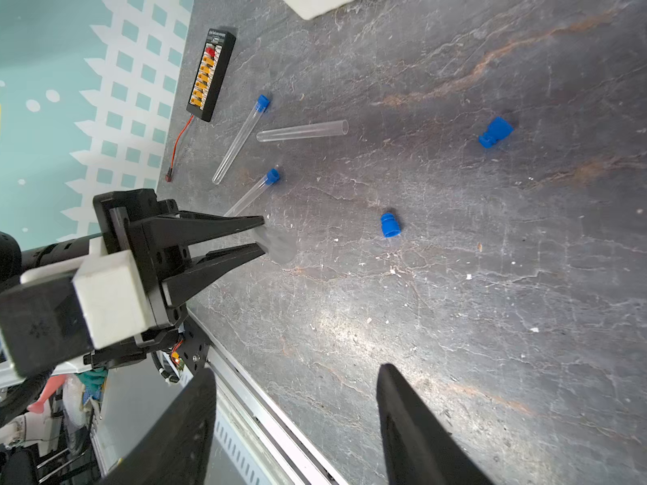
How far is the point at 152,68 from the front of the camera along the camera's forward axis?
0.584 meters

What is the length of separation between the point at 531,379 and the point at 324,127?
0.296m

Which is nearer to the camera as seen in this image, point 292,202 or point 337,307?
point 337,307

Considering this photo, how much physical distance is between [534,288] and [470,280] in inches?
1.61

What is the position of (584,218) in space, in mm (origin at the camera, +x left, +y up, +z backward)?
(-181, 16, -212)

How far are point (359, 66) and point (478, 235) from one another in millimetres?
216

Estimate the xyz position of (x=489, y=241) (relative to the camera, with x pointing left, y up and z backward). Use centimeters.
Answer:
(-13.5, 0.2, -24.2)

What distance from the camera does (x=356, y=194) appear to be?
1.018ft

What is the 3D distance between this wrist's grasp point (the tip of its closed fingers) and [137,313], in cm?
7.7

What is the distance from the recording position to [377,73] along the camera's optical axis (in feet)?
0.993

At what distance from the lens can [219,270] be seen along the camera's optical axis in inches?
7.45

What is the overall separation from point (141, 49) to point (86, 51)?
10.8 cm

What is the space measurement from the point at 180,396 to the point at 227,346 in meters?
0.389

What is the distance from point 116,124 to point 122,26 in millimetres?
188

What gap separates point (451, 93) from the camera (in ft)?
0.860

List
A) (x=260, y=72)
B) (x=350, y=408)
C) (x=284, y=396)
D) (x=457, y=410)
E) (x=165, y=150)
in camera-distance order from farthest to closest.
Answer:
(x=165, y=150) > (x=260, y=72) > (x=284, y=396) > (x=350, y=408) > (x=457, y=410)

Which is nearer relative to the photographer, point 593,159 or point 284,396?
point 593,159

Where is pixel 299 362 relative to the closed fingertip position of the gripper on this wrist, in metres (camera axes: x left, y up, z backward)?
(0.021, -0.091, -0.247)

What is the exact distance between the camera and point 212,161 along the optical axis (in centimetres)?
47.3

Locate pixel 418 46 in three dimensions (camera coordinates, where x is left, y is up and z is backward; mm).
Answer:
(-93, 184, -280)

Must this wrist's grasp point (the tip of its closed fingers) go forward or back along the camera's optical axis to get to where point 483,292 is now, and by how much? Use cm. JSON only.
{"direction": "forward", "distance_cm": 14.7}

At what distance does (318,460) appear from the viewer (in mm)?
324

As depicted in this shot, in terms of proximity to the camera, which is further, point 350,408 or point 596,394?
point 350,408

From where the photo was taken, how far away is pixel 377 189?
29.7 centimetres

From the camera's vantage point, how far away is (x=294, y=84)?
0.370 m

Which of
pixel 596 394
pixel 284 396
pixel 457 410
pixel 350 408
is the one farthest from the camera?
pixel 284 396

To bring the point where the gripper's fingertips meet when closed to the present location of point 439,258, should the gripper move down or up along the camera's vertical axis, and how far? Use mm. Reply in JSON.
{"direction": "up", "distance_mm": 35}
